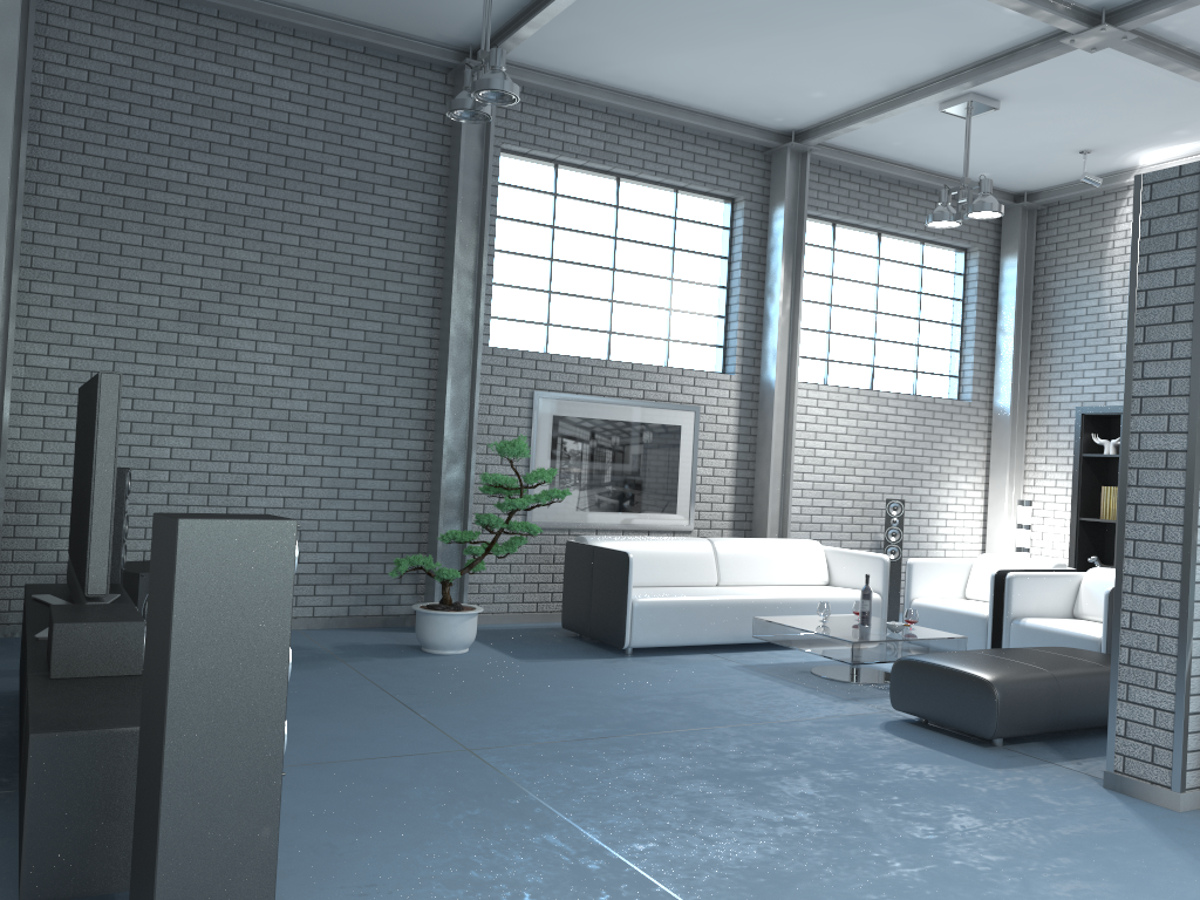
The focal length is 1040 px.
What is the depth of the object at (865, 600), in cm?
641.3
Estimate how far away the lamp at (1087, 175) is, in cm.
853.8
